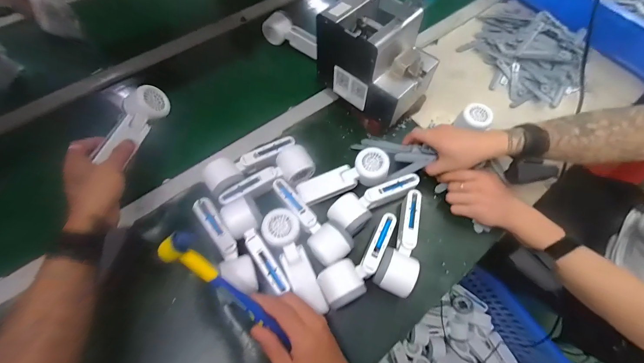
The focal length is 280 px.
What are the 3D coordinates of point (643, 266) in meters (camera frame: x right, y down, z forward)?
(0.606, 0.160, 0.520)

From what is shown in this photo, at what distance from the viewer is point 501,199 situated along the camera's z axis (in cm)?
44.6

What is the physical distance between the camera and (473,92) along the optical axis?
24.21 inches

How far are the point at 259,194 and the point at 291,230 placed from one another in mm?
88

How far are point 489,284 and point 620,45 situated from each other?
65.0cm

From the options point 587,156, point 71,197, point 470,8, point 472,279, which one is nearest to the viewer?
point 71,197

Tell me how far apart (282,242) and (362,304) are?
0.15m

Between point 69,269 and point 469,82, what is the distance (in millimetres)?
766

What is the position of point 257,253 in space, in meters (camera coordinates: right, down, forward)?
(-0.095, 0.107, 0.409)

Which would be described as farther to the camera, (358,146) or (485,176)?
(358,146)

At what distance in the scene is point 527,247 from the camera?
41.7 centimetres

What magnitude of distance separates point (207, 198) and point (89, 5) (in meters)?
0.46

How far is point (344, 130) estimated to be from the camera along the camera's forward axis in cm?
55.4

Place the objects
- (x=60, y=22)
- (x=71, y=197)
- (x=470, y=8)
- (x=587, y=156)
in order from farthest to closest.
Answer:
(x=470, y=8) → (x=60, y=22) → (x=587, y=156) → (x=71, y=197)

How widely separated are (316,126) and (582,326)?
28.95 inches

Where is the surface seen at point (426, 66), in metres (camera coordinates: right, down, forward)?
(0.176, -0.194, 0.465)

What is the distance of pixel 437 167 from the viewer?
47.6 cm

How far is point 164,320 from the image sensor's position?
39.7 centimetres

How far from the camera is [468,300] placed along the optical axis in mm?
841

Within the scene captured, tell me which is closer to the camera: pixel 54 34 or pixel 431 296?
pixel 431 296

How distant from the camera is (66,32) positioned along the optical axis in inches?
24.81

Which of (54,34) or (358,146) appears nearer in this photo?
(358,146)

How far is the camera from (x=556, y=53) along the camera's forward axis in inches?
23.35
